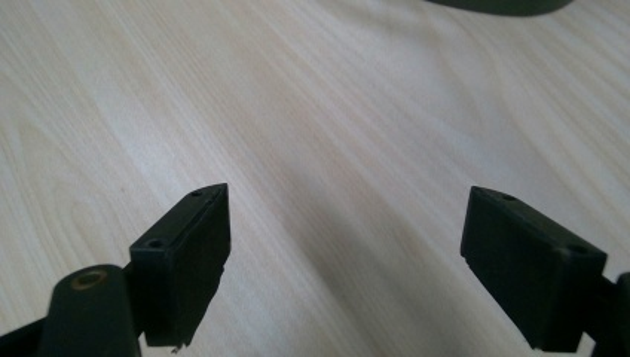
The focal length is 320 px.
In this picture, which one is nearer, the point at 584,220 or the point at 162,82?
the point at 584,220

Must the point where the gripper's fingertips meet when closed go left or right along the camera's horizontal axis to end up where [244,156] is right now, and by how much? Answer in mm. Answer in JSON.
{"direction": "left", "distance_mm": 41}

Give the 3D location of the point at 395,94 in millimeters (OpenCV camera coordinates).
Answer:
(37, -37, 145)

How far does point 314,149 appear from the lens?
0.145 meters

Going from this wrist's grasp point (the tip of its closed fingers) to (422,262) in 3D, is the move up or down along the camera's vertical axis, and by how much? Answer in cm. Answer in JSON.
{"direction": "down", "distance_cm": 2.8}

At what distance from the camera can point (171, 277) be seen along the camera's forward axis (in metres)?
0.064

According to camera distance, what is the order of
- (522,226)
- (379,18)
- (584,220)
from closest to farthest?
(522,226), (584,220), (379,18)

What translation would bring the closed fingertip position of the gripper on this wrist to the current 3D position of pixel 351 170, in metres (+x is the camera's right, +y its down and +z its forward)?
(0.007, -0.010, 0.030)

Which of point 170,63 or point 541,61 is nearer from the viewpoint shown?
point 541,61

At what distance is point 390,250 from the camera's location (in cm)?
13.5

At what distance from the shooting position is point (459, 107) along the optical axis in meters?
0.140

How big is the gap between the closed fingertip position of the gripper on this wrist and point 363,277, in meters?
0.043

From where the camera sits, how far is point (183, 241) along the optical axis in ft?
0.223

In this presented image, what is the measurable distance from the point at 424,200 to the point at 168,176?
11.6 cm

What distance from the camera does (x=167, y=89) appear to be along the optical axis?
15.8 cm

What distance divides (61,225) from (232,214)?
8.5cm

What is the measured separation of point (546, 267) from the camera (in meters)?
0.061

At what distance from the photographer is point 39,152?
0.160 m

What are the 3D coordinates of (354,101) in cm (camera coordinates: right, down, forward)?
(1.8, -3.4, 14.6)

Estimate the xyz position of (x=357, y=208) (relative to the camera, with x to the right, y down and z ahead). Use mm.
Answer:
(18, 13, 139)

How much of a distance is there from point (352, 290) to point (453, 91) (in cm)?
9.7

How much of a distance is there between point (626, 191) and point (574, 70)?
0.053m

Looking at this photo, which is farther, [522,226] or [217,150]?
[217,150]

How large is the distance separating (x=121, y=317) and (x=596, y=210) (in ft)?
0.534

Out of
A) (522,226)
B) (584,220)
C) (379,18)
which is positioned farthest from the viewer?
(379,18)

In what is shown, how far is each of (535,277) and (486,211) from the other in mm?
18

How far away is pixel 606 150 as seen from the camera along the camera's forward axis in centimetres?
13.1
